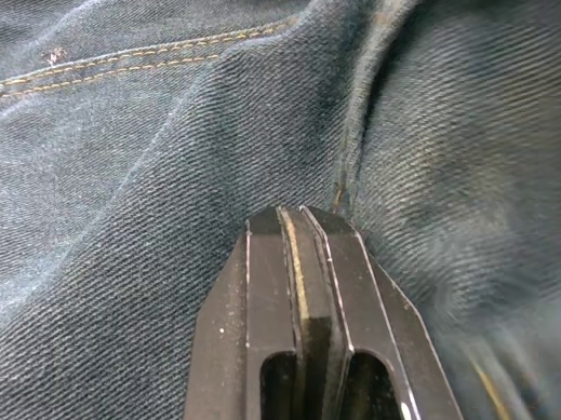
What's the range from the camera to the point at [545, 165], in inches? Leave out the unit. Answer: 3.2
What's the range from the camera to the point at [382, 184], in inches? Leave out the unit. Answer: 3.5
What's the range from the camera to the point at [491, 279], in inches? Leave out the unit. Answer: 3.1
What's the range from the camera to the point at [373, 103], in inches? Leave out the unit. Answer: 3.8
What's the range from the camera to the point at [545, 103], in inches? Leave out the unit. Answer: 3.2
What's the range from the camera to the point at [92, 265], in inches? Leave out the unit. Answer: 3.3
